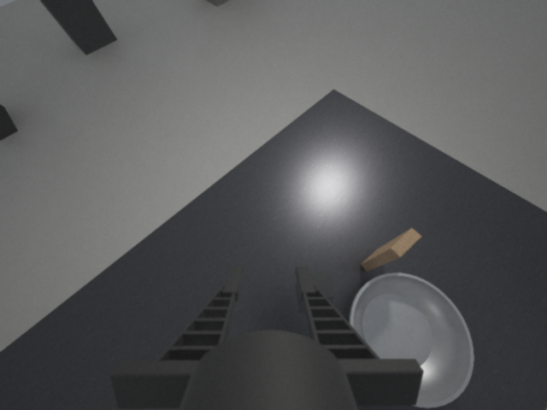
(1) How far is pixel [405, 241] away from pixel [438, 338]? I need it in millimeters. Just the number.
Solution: 147
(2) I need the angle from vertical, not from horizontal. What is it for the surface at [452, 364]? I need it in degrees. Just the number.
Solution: 32
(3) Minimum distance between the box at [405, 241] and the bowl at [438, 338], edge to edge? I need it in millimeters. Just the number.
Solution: 10
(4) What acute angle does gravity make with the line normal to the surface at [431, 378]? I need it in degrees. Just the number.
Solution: 45
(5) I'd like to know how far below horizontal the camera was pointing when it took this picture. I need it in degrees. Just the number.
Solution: 65
